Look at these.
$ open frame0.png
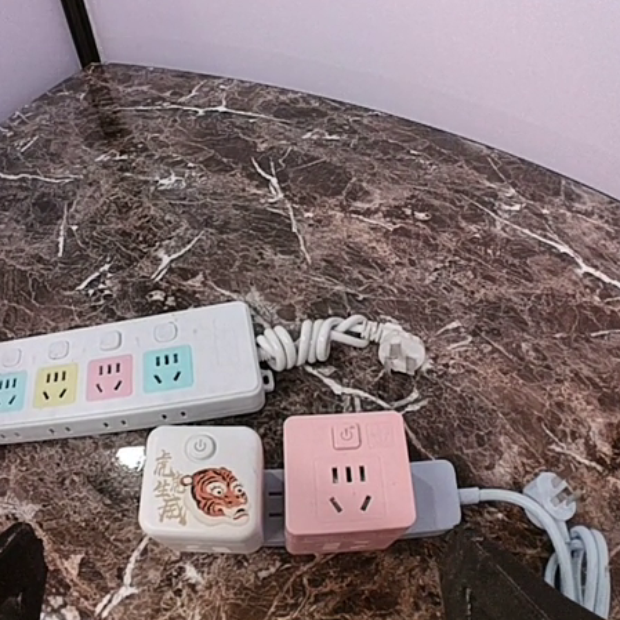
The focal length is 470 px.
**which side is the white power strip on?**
left

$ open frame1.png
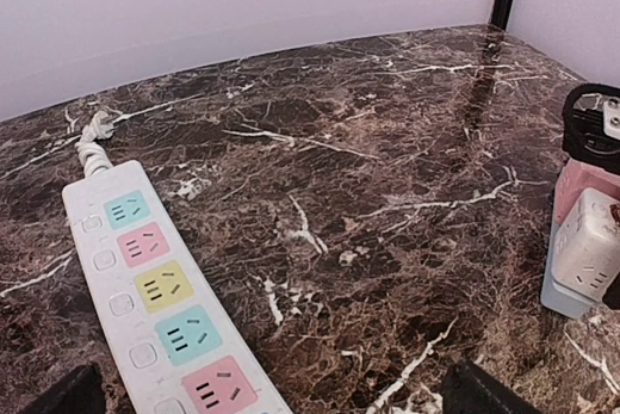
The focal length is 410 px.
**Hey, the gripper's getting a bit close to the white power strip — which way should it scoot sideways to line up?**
left

